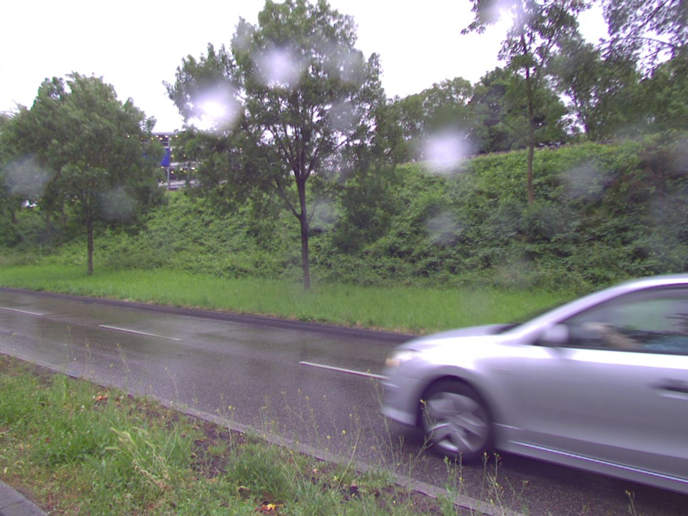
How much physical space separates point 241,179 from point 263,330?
14.4 feet

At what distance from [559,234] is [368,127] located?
7324 mm

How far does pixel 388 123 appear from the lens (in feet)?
52.3

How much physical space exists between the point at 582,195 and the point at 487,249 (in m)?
4.27

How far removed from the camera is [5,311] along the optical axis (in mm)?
14306

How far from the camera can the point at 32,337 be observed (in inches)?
375

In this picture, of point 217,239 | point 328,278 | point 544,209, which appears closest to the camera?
point 544,209

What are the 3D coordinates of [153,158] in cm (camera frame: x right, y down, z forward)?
(-1031, -519, 2792)

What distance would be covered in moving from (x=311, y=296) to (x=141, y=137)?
1497 centimetres

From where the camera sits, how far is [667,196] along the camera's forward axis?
18400 millimetres

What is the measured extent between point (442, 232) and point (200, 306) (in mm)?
10357

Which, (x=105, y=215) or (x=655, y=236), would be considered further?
(x=105, y=215)

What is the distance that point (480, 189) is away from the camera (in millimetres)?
23519

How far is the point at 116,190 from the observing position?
2552 centimetres

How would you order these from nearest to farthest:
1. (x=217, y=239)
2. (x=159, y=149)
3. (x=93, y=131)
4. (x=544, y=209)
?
1. (x=544, y=209)
2. (x=93, y=131)
3. (x=159, y=149)
4. (x=217, y=239)

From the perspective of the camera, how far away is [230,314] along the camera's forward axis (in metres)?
13.6

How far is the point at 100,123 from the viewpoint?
23.7 meters

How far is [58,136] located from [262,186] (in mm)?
11693

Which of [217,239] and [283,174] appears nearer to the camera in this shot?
[283,174]

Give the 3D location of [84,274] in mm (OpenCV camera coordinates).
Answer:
(-13377, 853, 26608)

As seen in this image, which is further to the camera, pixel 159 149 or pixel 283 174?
pixel 159 149

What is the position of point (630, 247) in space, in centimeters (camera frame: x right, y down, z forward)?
(829, -31, 1619)

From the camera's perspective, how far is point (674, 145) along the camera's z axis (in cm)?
2034
